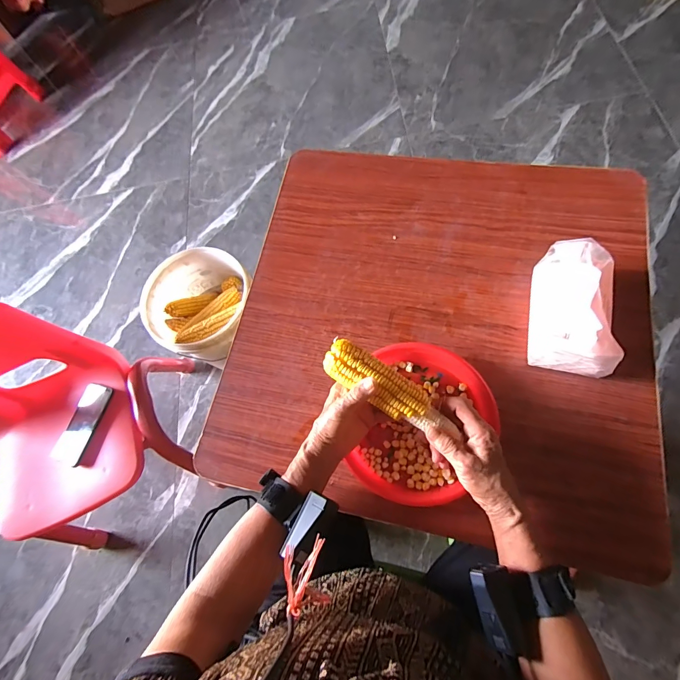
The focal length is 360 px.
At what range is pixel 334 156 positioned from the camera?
661 mm

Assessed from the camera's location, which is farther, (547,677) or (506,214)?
(506,214)

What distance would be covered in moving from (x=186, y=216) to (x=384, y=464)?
43.30 inches

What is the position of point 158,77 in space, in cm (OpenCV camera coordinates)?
(-71.2, -103.0, 144.0)

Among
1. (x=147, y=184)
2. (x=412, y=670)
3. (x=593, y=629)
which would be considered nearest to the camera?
(x=412, y=670)

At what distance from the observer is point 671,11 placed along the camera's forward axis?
1.394 meters

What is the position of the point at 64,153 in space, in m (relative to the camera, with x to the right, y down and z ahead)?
(-0.988, -0.666, 1.307)

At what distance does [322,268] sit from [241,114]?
44.54 inches

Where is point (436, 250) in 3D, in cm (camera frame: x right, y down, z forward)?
(15.5, -14.2, 57.7)

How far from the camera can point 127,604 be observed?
2.704 feet

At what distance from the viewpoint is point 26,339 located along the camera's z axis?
0.603m

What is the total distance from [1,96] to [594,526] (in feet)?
6.507

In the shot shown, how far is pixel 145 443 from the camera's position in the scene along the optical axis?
2.257ft

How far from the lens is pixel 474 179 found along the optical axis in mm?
614

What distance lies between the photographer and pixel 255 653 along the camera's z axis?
277 millimetres

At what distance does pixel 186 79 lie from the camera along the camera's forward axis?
1.426m

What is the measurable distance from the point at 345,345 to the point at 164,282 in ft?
2.105

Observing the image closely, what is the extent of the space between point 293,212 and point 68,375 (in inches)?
21.66

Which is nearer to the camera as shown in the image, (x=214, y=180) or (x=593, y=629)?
(x=593, y=629)

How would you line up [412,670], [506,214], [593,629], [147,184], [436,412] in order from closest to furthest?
[412,670], [436,412], [506,214], [593,629], [147,184]

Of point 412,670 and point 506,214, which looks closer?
point 412,670

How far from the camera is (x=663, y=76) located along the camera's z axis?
1.306 meters

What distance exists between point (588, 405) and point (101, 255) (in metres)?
1.322
